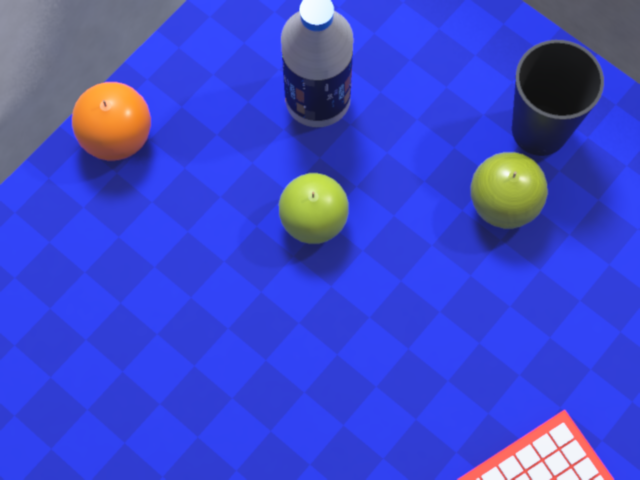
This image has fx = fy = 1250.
sensor-to-bottle at (317,64) distance = 114.8 cm
lens-to-cup at (553,91) distance = 124.5 cm
the spot at (314,103) depth estimate = 121.6 cm
camera range to the spot at (97,115) = 119.7 cm
lens-to-spot at (296,387) distance = 117.8 cm
less depth (the spot at (119,53) vs the spot at (508,463)) = the spot at (508,463)
